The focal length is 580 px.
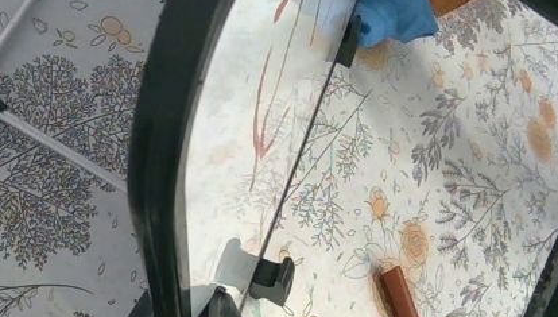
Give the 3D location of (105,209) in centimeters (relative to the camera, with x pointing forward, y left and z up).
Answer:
(24.7, 7.7, -2.2)

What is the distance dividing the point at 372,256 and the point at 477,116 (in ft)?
0.616

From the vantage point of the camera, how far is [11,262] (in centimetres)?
21.2

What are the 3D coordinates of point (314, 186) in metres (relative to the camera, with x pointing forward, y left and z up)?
(0.339, -0.019, -0.017)

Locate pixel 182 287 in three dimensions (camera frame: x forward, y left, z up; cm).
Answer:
(8.7, 1.5, -2.0)

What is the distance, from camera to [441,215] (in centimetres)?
41.4

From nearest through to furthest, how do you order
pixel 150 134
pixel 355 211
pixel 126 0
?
1. pixel 150 134
2. pixel 126 0
3. pixel 355 211

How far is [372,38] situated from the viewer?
36.9cm

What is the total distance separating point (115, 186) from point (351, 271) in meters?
0.152

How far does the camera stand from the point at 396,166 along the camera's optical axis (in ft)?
1.302

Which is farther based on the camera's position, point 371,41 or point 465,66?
point 465,66

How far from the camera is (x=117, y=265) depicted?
0.242 meters

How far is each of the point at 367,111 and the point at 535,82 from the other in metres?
0.254

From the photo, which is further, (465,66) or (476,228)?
(465,66)

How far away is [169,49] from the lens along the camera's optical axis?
67 millimetres

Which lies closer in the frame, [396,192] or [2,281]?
[2,281]

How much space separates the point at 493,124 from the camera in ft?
1.640

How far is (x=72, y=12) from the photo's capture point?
0.876 feet

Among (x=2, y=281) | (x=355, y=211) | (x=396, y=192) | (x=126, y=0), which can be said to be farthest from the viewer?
(x=396, y=192)

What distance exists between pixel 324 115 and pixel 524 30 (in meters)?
0.314

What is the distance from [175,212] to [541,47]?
599 mm

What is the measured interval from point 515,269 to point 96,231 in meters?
0.339

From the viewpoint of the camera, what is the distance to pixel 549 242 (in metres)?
0.506
